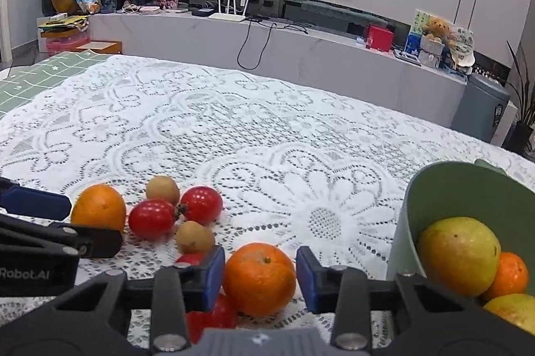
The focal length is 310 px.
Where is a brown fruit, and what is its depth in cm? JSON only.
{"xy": [195, 236], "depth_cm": 19.5}
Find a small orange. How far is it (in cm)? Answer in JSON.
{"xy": [509, 275], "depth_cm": 17.0}
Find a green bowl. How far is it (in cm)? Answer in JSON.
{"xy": [453, 187], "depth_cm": 20.5}
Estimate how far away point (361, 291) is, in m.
0.08
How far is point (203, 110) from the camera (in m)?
0.39
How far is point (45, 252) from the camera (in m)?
0.10
